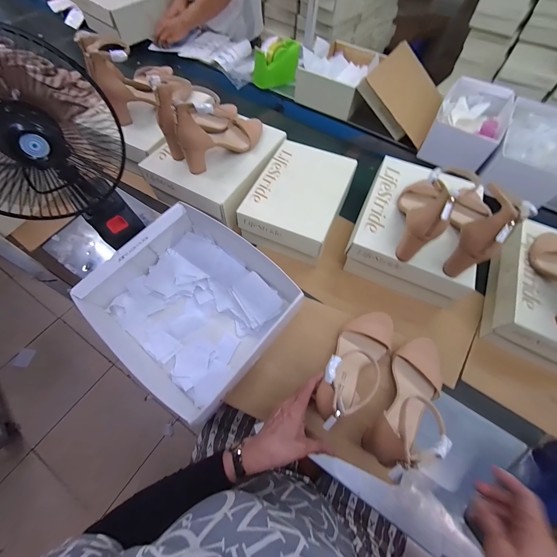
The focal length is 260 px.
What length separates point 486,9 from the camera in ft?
4.760

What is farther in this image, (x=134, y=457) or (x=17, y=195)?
(x=134, y=457)

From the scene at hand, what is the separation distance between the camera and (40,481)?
1.098 metres

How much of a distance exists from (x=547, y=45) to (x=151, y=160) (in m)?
2.136

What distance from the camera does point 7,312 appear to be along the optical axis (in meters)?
1.403

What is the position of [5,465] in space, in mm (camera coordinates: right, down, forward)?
(-1087, 744, 1035)

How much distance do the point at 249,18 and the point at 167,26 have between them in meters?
0.361

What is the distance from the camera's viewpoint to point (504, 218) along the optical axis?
38.3cm

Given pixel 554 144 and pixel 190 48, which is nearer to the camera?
pixel 554 144

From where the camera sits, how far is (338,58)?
940 mm

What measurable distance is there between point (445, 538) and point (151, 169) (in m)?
0.903

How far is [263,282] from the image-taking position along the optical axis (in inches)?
21.61

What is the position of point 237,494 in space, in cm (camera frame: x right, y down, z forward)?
(-4.4, 23.3, 27.9)

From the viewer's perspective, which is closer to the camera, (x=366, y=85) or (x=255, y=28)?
(x=366, y=85)

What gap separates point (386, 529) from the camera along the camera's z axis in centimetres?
43.4

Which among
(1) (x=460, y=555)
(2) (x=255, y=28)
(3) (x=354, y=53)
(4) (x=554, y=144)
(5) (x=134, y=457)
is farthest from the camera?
(5) (x=134, y=457)

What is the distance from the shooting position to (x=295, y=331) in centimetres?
52.1

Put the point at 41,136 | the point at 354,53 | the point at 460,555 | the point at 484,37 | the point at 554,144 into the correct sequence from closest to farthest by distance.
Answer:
1. the point at 41,136
2. the point at 460,555
3. the point at 554,144
4. the point at 354,53
5. the point at 484,37

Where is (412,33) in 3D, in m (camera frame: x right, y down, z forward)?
(0.973, -1.784, 1.894)

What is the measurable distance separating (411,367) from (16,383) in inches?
64.59

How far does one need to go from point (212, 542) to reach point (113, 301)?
0.450m

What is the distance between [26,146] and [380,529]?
743 millimetres

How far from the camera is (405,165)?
2.170 ft
